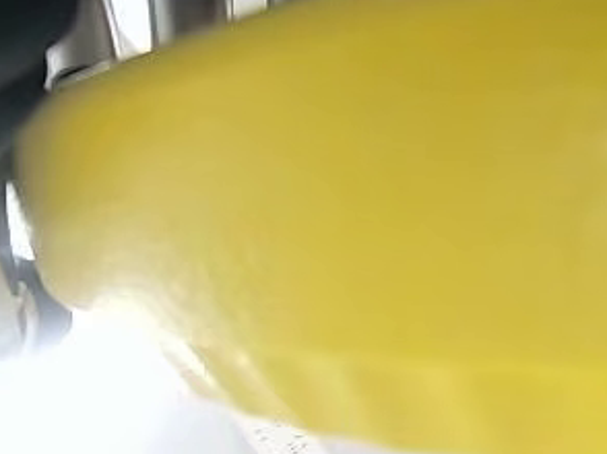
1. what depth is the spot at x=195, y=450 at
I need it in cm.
88
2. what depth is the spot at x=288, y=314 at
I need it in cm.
7
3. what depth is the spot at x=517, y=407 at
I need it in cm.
7
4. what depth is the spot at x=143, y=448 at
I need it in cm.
91
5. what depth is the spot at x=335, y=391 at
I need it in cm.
8
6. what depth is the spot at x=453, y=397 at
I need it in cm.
7
